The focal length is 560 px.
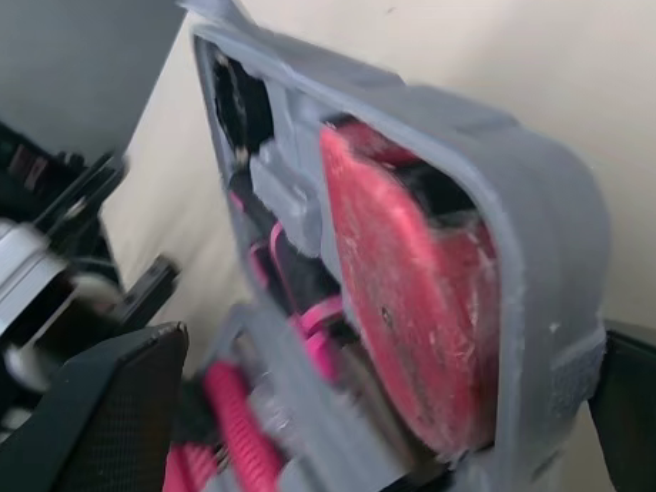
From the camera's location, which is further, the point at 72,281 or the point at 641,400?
the point at 72,281

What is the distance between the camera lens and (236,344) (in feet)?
0.892

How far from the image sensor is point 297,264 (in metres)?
0.183

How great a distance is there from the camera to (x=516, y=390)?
7.7 cm

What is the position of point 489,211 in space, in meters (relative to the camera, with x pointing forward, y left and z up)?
(0.069, -0.020, 0.004)

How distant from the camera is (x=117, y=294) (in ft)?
0.945

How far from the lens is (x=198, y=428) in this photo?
0.264 m

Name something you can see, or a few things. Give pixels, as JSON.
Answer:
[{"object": "red tape measure", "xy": [398, 297]}]

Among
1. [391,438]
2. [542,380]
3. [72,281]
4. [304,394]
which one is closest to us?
[542,380]

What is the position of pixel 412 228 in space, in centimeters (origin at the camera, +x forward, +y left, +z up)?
(8.5, -1.3, 0.2)

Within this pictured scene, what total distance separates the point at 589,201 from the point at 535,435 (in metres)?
0.037

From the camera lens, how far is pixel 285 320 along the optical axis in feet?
0.700

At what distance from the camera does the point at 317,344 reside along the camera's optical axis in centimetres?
17.9

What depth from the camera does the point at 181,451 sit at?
0.885 ft

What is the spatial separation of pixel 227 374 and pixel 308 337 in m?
0.098

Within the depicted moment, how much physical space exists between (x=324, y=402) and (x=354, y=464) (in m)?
0.026

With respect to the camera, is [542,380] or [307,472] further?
[307,472]

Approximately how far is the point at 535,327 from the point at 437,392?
2.5 centimetres
